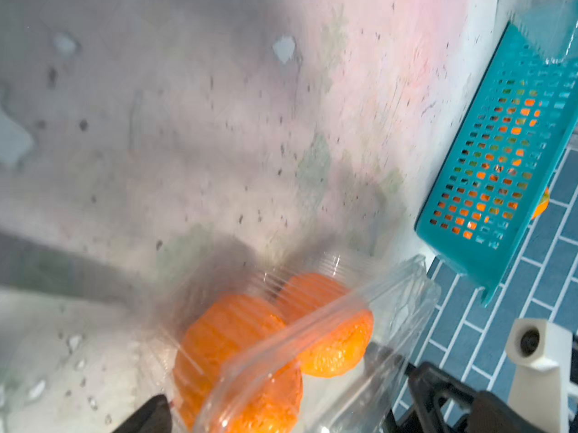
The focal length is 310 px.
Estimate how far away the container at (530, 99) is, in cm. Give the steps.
Real size ≈ 10.7 cm
Edge pixels: (455, 138), (549, 181)
Size in the image = √((549 − 455)² + (181 − 138)²) = 103 px
Distance = focal length × real size / size in the image = 310 × 10.7 / 103 = 32.2 cm
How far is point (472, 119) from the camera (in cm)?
36.4
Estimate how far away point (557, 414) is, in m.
0.174
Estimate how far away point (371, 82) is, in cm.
18.1
